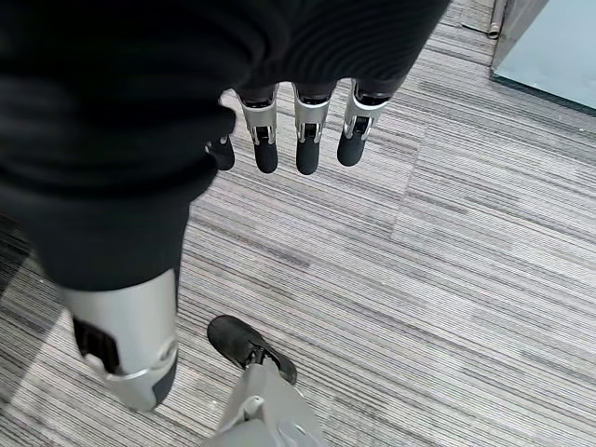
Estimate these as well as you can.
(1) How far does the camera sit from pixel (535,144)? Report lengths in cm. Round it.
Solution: 62 centimeters from the camera.
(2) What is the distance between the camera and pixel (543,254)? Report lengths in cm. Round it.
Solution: I'd say 55 centimeters.
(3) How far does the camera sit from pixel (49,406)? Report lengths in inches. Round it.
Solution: Pixel (49,406) sits about 20 inches away.
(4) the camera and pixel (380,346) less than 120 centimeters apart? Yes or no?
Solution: yes
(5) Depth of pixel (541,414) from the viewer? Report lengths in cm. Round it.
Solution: Estimated at 48 centimeters.
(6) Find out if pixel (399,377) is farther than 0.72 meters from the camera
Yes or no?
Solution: no
